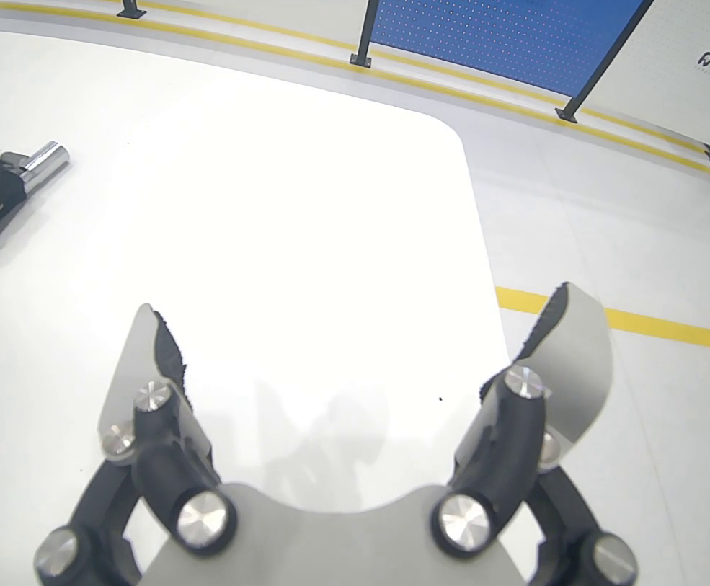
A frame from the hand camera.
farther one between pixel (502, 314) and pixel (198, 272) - Pixel (502, 314)
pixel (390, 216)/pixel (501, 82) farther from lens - Pixel (501, 82)
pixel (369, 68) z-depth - 84.5 inches
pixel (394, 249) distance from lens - 11.7 inches
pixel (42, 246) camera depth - 8.8 inches
